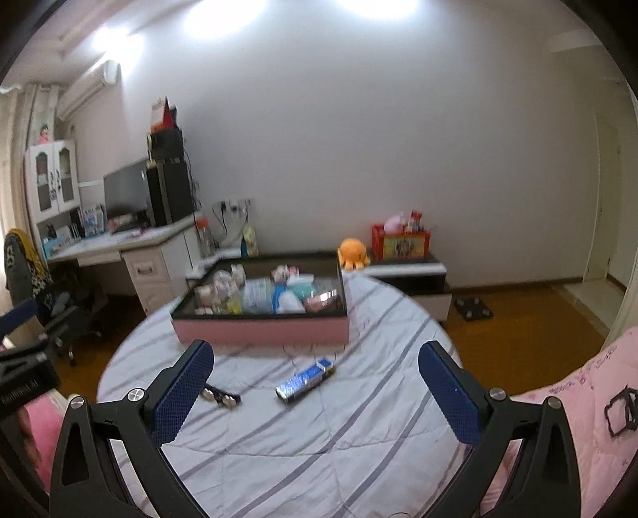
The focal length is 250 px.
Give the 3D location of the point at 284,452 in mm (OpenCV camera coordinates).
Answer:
(-28, 178, 196)

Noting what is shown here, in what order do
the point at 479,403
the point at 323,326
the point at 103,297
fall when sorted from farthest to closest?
the point at 103,297 > the point at 323,326 > the point at 479,403

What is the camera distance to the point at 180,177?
4.093 feet

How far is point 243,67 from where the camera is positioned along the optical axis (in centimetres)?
109.8

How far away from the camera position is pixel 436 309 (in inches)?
50.79

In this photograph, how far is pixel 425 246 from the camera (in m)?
1.324

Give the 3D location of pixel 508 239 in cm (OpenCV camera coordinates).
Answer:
(153.3, -26.3, 148.0)

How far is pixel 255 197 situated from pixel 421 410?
4.809 feet

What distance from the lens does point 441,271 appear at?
120.7 centimetres

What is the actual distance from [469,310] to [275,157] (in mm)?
1629

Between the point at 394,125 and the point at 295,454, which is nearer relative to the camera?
the point at 295,454

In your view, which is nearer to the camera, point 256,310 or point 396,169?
point 256,310

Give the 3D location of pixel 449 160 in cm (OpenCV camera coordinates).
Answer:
(88.5, -72.9, 130.0)

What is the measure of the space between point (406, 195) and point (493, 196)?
71.3 cm

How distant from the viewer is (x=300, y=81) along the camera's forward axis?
1147 millimetres

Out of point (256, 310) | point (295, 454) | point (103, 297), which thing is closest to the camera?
point (295, 454)

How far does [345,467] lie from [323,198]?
1424mm

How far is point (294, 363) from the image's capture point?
315mm

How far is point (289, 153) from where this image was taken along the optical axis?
4.399ft

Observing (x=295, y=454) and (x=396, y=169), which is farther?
(x=396, y=169)

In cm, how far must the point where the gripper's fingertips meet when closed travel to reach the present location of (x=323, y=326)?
21.0

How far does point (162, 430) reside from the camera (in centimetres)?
5.6

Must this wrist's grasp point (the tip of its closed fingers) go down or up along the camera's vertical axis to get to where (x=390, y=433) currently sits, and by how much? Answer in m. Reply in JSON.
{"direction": "down", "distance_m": 0.127}

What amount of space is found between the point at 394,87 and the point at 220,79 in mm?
1093

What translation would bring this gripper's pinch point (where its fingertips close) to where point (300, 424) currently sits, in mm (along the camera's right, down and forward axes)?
(-15, 126, 97)

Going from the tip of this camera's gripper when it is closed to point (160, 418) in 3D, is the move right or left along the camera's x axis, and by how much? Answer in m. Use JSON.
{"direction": "left", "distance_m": 0.050}

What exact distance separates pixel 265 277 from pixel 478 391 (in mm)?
514
